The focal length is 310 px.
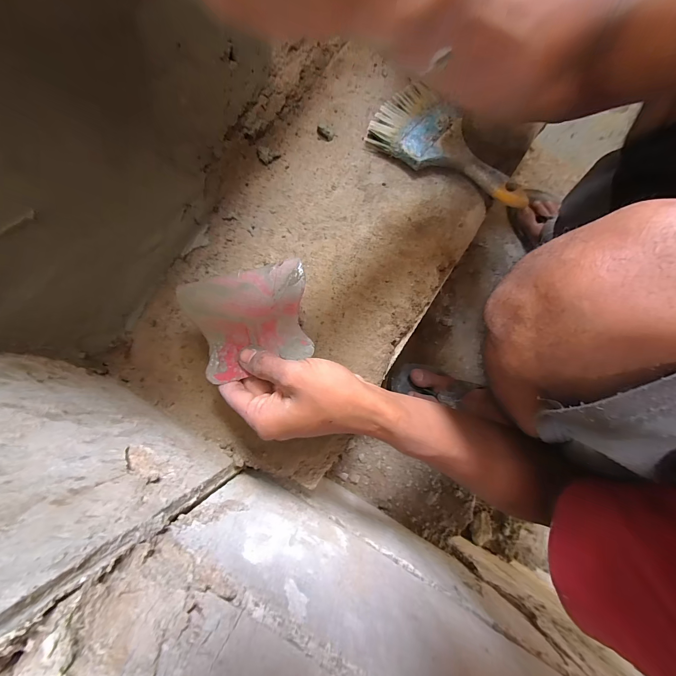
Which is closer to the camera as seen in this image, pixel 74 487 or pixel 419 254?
pixel 74 487

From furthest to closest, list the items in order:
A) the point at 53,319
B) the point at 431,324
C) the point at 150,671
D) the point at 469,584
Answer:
1. the point at 431,324
2. the point at 469,584
3. the point at 53,319
4. the point at 150,671

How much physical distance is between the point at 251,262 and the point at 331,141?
0.638ft

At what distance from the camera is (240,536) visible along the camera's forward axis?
0.223 metres

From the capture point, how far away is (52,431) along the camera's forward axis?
18.5 cm

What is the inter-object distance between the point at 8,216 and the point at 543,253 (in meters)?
0.353

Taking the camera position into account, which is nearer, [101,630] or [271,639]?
[101,630]

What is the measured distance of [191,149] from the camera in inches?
12.06

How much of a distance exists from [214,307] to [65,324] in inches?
5.06

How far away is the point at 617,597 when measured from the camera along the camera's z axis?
0.715ft

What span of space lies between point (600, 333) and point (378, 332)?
20.7 cm

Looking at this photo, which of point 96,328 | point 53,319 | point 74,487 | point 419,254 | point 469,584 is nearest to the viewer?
point 74,487

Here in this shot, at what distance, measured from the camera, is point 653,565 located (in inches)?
7.83

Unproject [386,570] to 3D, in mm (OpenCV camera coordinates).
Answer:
(51, 248, 325)

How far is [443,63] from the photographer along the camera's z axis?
0.198 metres

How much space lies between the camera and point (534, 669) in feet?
1.019

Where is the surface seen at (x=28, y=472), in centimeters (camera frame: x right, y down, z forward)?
(-14.6, 6.4, 14.5)

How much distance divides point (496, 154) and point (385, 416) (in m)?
0.401

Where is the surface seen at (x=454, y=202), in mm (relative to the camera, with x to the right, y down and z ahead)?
(149, -174, 391)

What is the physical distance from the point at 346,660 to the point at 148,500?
0.146 metres

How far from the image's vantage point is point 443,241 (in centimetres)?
38.1

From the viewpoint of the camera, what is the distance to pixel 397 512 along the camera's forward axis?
0.532m

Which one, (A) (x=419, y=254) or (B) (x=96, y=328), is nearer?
(B) (x=96, y=328)
